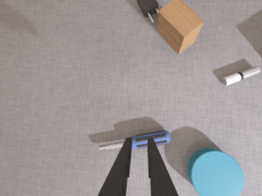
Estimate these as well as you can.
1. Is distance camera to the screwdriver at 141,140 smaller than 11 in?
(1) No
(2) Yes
(2) Yes
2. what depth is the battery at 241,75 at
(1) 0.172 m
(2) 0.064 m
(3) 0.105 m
(1) 0.172 m
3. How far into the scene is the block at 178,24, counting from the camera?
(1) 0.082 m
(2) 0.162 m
(2) 0.162 m
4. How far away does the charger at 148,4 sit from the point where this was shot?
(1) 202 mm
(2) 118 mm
(1) 202 mm
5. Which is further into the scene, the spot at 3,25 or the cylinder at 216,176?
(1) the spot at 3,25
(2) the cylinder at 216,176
(1) the spot at 3,25
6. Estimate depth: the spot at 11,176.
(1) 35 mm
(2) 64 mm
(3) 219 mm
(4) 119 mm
(3) 219 mm
